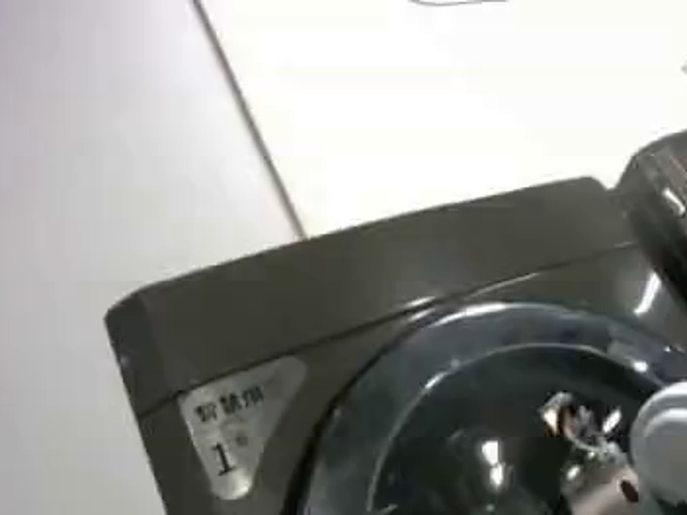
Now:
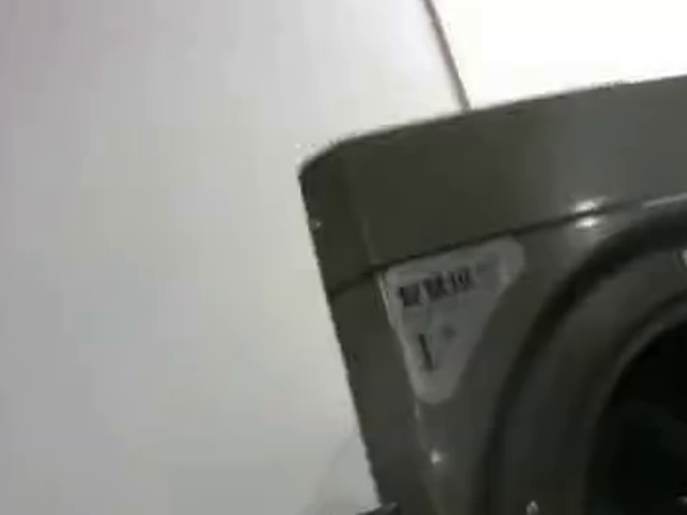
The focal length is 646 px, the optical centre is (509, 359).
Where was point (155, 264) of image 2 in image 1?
out of view
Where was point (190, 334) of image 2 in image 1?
[18, 469]
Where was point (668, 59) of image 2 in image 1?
[478, 165]
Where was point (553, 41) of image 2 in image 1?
[373, 157]
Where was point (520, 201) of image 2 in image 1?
[301, 324]
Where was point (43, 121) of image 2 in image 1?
out of view
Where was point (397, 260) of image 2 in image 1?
[196, 384]
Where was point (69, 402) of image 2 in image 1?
out of view
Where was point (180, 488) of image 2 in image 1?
out of view
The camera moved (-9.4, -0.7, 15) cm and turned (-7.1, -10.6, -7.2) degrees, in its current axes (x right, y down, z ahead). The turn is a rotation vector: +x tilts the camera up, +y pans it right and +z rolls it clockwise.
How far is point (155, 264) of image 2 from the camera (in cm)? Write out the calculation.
Match in image 1: out of view, so can't triangulate
Depth by eye ≈ 138.4 cm
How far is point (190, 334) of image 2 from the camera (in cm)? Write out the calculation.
Match in image 1: (18, 469)
Lens distortion: small
Without the rotation = (18, 469) rotated by (7.1, 10.6, 7.2) degrees = (184, 332)
Shift in x = 184 - 190 = -6 px, too small to triangulate
Depth by eye ≈ 134.7 cm
